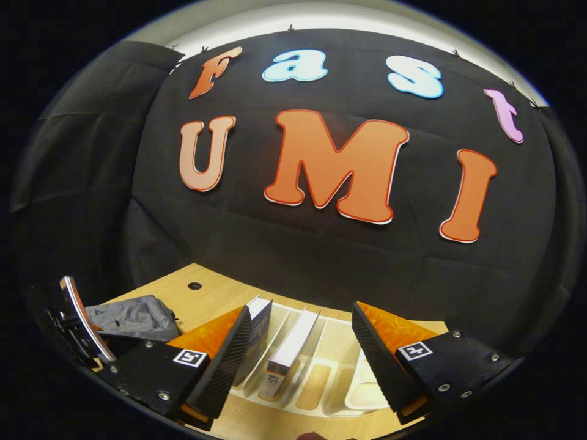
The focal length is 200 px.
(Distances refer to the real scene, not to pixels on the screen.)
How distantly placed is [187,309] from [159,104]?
3.379 ft

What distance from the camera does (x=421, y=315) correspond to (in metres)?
0.493

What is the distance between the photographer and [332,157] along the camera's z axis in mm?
463

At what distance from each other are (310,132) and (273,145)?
11.5 centimetres

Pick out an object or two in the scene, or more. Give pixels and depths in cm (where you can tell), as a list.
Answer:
- bookshelf [332, 382]
- bag [136, 318]
- white-edged book [292, 342]: 21.1 cm

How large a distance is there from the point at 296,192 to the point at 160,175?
2.130 ft

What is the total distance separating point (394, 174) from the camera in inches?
16.52

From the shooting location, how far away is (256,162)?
1.776 ft

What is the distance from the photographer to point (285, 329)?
360mm

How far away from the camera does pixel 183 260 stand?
2.644ft

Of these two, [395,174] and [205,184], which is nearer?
[395,174]

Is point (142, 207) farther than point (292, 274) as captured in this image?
Yes

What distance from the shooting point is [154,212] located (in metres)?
0.791

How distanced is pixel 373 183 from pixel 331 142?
0.521 ft

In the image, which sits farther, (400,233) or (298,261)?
(298,261)

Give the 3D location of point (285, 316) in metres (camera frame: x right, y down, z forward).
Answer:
(-0.017, 0.223, 0.352)

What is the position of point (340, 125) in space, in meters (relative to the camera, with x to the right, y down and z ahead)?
(0.120, -0.273, 0.433)

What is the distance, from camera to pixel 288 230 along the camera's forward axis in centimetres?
56.8
